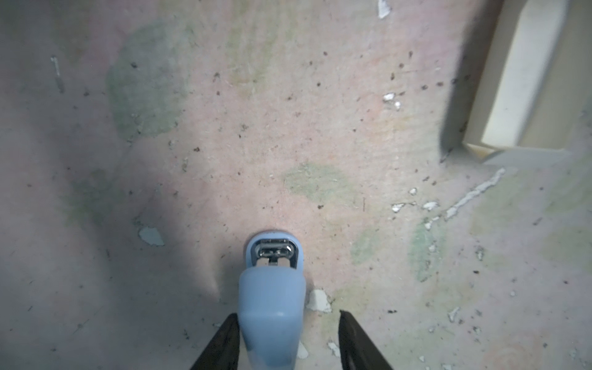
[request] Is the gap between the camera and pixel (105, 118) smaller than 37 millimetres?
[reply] nope
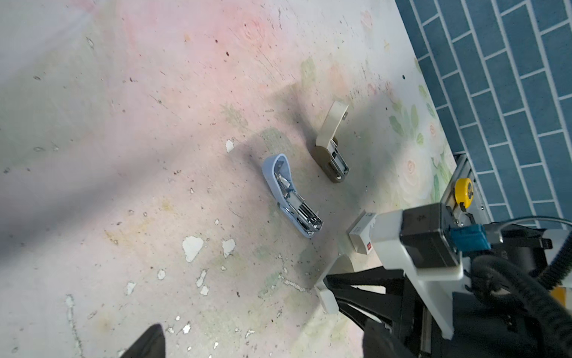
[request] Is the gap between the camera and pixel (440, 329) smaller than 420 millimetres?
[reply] yep
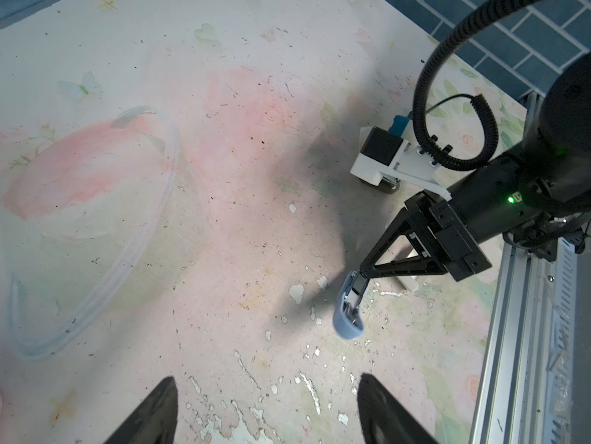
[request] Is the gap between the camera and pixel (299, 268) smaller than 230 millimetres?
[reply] nope
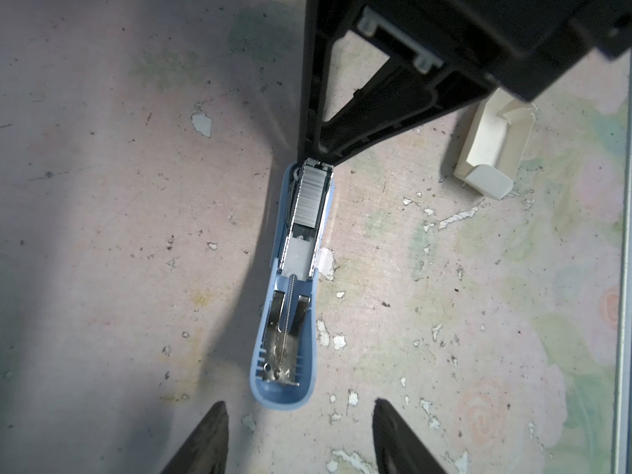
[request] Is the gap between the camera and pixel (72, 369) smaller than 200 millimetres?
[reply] yep
